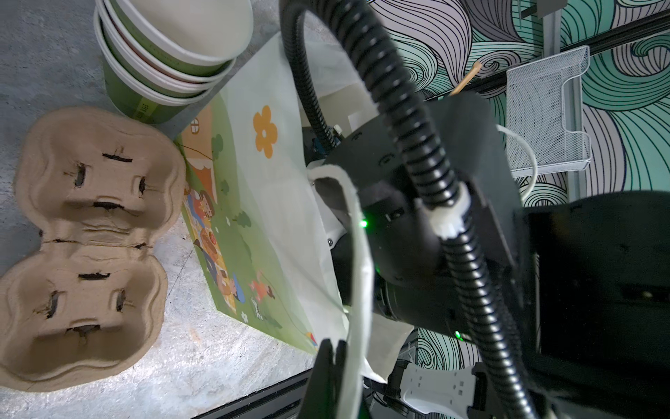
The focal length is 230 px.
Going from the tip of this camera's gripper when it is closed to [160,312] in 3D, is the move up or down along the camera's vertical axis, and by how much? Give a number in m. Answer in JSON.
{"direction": "down", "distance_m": 0.039}

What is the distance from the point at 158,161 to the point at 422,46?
2.351 feet

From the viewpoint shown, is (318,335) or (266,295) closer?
(318,335)

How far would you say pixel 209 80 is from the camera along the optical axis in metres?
0.188

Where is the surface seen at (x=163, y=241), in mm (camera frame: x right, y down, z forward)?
(-207, 30, 292)

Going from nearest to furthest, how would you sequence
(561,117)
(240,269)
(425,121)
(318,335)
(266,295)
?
(425,121)
(318,335)
(266,295)
(240,269)
(561,117)

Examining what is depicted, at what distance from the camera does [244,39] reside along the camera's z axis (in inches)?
7.04

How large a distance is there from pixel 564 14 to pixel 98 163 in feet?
3.002

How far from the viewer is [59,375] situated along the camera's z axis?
18.6 cm

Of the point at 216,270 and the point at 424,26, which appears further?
the point at 424,26

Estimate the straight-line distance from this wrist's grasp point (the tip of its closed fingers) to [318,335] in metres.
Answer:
0.050

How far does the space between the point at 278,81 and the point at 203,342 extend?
0.337 metres

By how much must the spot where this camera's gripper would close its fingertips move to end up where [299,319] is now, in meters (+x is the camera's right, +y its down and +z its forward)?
(-0.019, 0.012, 0.059)

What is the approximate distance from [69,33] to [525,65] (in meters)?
0.905

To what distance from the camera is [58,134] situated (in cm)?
18.8

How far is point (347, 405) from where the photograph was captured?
62 millimetres

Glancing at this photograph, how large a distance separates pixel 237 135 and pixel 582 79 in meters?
0.844

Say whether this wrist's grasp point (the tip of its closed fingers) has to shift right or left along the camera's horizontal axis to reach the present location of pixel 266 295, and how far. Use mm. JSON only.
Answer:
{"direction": "left", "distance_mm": 48}

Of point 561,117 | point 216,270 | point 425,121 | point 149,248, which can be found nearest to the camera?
point 425,121

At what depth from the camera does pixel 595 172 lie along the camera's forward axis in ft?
1.875

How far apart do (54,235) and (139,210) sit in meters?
0.068

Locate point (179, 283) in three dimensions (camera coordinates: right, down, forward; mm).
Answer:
(-194, 82, 302)

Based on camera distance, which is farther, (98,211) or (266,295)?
(98,211)

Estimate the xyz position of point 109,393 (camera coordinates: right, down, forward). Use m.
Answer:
(-0.236, 0.177, 0.250)

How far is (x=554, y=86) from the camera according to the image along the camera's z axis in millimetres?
590

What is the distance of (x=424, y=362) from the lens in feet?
2.554

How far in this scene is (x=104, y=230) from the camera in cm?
20.8
